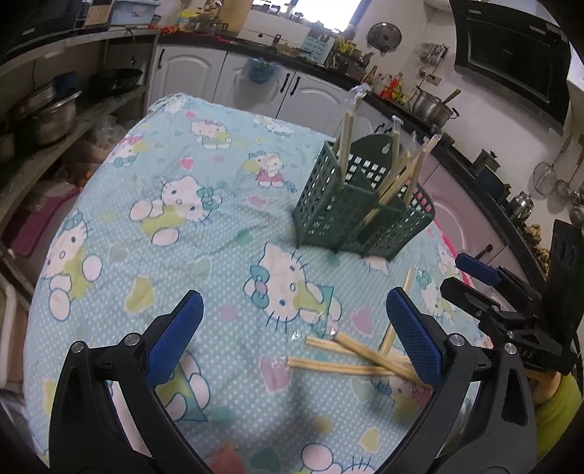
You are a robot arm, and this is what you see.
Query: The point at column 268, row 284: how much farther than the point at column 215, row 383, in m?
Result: 0.088 m.
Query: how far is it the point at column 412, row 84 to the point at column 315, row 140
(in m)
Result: 1.533 m.
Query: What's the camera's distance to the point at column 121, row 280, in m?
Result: 0.167 m.
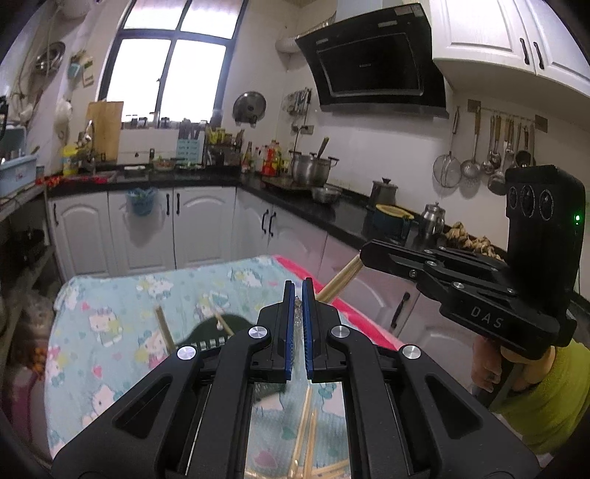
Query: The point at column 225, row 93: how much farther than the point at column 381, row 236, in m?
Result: 0.890 m.
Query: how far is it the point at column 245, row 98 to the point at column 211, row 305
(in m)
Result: 1.734 m.
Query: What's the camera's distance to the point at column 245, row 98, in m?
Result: 1.633 m.
